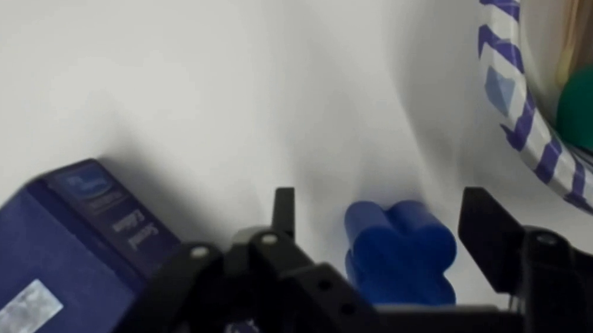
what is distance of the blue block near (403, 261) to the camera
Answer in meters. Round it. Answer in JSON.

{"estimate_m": 0.16}

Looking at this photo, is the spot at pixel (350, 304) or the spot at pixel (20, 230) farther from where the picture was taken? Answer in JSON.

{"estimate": "spot at pixel (20, 230)"}

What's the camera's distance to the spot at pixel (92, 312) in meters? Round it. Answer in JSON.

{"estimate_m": 0.15}

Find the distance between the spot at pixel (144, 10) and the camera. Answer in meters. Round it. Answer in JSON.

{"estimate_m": 0.18}

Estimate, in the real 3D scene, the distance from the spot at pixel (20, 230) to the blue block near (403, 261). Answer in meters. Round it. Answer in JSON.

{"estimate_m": 0.13}

